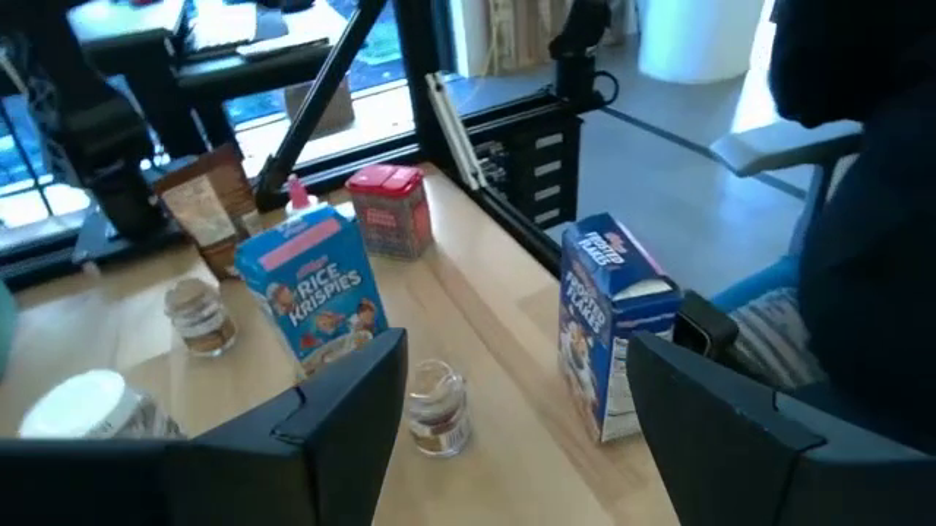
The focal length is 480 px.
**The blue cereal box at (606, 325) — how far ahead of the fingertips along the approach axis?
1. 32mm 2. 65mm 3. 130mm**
3. 130mm

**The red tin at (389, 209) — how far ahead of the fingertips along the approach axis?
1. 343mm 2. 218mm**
1. 343mm

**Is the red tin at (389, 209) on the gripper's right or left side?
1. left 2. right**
1. left

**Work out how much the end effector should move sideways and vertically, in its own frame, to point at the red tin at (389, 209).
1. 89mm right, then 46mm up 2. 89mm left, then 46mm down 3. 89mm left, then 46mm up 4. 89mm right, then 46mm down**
2. 89mm left, then 46mm down

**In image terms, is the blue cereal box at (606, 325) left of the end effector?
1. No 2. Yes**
1. No

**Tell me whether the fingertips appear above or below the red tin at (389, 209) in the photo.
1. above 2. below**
2. below

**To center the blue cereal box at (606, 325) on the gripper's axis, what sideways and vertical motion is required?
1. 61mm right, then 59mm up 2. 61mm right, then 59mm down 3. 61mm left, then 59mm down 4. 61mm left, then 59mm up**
2. 61mm right, then 59mm down

